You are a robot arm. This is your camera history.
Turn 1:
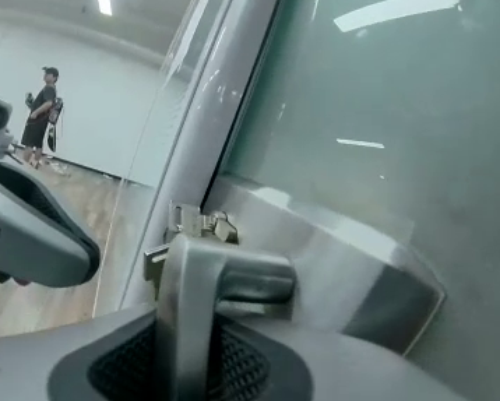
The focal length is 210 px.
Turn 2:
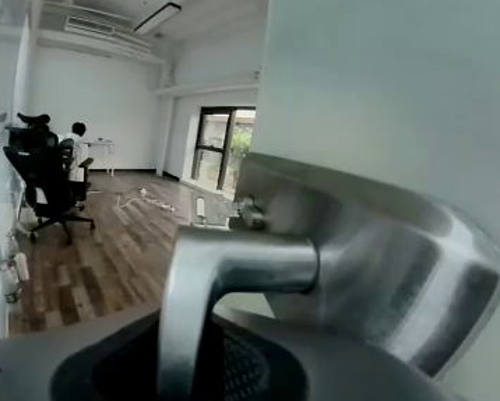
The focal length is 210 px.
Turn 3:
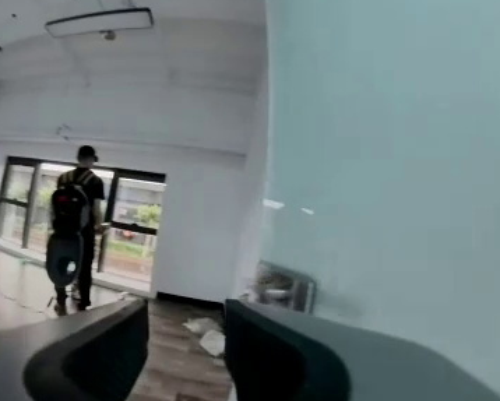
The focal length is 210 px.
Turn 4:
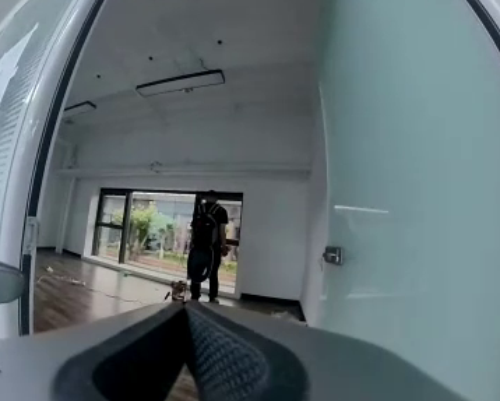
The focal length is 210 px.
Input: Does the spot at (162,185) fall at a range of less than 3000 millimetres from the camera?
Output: no
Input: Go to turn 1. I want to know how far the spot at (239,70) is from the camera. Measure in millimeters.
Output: 191 millimetres
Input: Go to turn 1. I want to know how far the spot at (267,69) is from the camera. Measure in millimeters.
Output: 202 millimetres
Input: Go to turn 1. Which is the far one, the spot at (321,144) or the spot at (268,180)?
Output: the spot at (268,180)
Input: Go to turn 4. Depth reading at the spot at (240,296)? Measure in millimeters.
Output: 3506 millimetres
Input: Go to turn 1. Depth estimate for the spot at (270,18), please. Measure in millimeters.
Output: 188 millimetres
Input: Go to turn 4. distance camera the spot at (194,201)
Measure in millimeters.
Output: 4003 millimetres
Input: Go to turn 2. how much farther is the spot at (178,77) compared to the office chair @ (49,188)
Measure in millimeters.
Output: 3167 millimetres
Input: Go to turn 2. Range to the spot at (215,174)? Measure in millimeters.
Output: 4576 millimetres
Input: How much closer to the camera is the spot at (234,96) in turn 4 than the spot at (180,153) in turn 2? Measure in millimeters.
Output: 1353 millimetres
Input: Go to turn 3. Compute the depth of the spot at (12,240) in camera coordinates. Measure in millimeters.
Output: 2299 millimetres
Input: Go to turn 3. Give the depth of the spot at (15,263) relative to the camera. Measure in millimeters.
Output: 1856 millimetres
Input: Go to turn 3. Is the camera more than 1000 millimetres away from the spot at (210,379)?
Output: yes
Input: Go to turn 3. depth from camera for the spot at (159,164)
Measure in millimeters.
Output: 2807 millimetres
